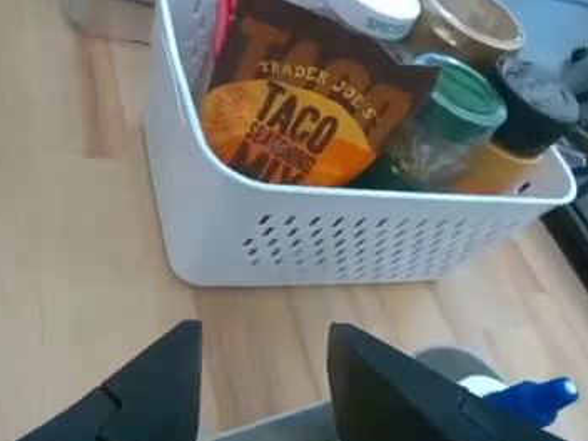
Q: Tell me the distance from the camera to the brown taco packet at (298, 112).
A: 9.0 inches
Q: For this image, determine the depth of the spot at pixel (353, 415).
A: 3.5 inches
Q: Now find how far the spot at pixel (353, 415) is from the brown taco packet at (298, 112).
A: 6.3 inches
Q: Does the spot at pixel (413, 111) appear closer to the camera than the spot at pixel (24, 102) in this picture?
A: yep
Q: In this picture, how far from the camera is the spot at pixel (568, 343)?
A: 13.6 inches
Q: What's the 3D distance the spot at pixel (435, 27) to the spot at pixel (24, 102)?
A: 8.4 inches
Q: Calculate the distance from the spot at pixel (413, 111) to the spot at pixel (523, 236).
A: 8.5 inches
Q: Which sits in front relative to the camera, the spot at pixel (523, 236) or the spot at pixel (405, 106)?
A: the spot at pixel (405, 106)
